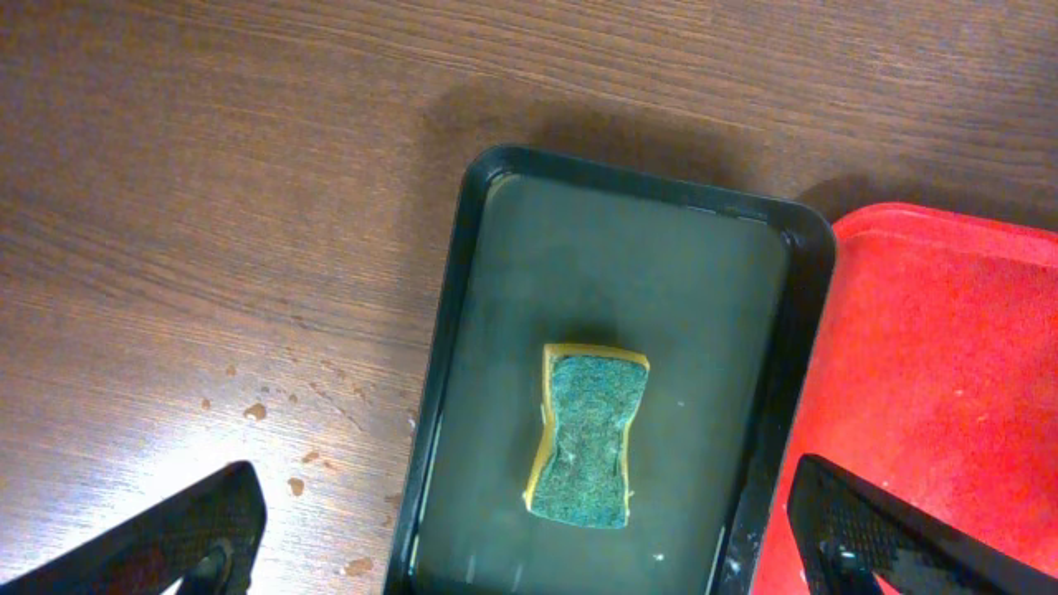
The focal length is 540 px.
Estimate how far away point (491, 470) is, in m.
0.315
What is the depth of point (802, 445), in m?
0.308
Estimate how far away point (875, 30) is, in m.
0.296
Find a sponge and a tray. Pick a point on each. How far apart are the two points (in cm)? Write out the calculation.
Sponge: pixel (579, 493), depth: about 28.7 cm
Tray: pixel (670, 270), depth: about 30.4 cm
Offset in the image plane: about 13.1 cm
Depth offset = 30.4 - 28.7 = 1.7 cm
Distance = sqrt(offset in the image plane^2 + depth offset^2) = sqrt(13.1^2 + 1.7^2) = 13.2 cm
